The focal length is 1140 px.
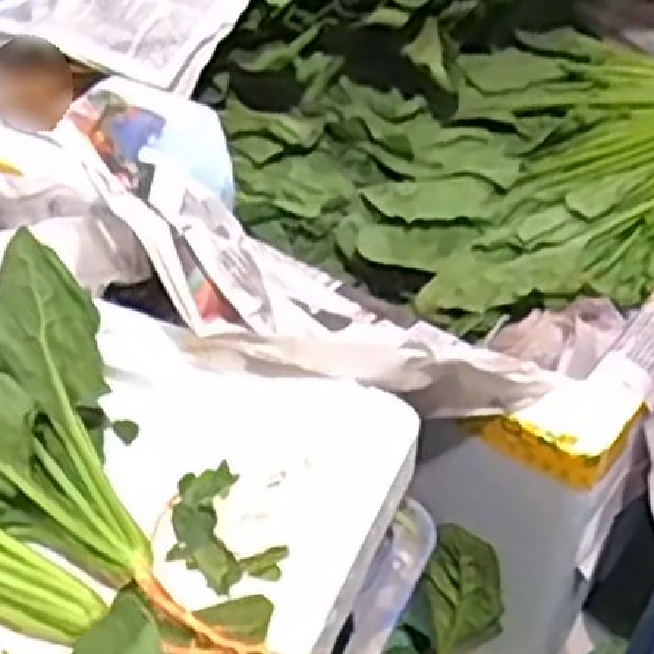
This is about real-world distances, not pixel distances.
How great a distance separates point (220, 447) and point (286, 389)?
4.6 cm

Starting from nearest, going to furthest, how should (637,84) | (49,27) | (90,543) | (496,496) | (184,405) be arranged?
(90,543) → (184,405) → (496,496) → (49,27) → (637,84)

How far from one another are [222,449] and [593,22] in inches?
21.94

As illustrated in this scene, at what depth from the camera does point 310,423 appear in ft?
1.930

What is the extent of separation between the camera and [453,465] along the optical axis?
0.758 m

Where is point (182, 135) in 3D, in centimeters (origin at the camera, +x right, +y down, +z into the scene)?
(-8.4, -11.2, 68.8)

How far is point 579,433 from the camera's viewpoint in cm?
62.9

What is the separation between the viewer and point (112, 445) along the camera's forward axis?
1.987 feet

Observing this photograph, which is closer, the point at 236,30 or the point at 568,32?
the point at 236,30

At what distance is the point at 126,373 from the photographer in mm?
617

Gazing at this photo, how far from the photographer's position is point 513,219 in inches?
32.01

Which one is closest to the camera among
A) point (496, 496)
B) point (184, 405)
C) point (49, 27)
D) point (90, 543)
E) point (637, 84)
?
point (90, 543)

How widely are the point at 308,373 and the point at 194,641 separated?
5.89 inches

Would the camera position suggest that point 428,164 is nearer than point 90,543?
No

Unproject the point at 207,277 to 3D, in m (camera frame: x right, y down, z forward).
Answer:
(-0.059, -0.024, 0.572)

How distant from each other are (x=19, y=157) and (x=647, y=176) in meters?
0.457

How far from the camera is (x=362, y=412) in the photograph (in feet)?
1.917

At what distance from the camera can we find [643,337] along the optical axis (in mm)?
681

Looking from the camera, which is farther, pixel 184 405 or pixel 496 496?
pixel 496 496

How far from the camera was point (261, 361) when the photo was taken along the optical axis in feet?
1.923

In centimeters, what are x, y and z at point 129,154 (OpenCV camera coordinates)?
(-11.0, -9.6, 66.0)

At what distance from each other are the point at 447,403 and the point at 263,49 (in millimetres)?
312

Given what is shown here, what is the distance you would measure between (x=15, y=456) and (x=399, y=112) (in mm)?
440
